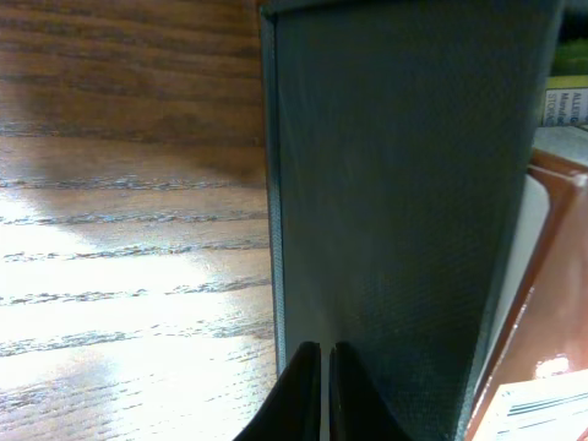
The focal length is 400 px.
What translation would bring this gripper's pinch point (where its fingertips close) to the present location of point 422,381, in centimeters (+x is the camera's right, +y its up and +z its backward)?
(1.6, 0.6, 2.8)

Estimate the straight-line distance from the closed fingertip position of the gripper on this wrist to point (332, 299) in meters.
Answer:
0.015

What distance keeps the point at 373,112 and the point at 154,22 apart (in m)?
0.060

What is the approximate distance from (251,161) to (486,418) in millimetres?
85

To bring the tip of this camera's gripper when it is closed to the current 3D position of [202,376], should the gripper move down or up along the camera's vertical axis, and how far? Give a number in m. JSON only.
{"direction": "down", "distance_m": 0.021}

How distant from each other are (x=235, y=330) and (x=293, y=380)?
0.069 metres

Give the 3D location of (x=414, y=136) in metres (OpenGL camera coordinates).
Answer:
(0.018, 0.013, -0.058)

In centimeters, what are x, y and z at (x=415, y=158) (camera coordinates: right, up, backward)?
(1.8, 0.9, -5.9)

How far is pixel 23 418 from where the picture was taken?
0.122 metres

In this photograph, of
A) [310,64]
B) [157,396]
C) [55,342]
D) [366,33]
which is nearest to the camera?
[366,33]

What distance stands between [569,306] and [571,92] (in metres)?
0.035

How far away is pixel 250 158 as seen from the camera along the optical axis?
0.380ft

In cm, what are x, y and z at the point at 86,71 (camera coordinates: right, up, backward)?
(-4.7, 3.4, -9.3)

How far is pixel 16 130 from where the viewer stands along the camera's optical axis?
0.093 meters

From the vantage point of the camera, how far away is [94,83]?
0.312ft

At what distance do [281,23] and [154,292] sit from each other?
0.272ft

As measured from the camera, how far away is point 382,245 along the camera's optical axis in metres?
0.071

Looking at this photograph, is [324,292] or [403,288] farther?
[324,292]

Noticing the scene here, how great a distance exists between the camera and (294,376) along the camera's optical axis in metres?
0.074

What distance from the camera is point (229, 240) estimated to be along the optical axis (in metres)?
0.124

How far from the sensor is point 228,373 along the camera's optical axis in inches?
5.67

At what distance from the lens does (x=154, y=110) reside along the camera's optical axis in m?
0.102

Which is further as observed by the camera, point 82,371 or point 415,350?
point 82,371

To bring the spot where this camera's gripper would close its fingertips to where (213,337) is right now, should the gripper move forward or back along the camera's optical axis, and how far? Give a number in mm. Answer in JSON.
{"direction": "forward", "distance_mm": 41}

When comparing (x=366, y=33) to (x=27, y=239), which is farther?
(x=27, y=239)

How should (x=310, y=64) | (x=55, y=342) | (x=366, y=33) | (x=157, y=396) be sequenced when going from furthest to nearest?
(x=157, y=396) → (x=55, y=342) → (x=310, y=64) → (x=366, y=33)

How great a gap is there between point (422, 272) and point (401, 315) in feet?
0.037
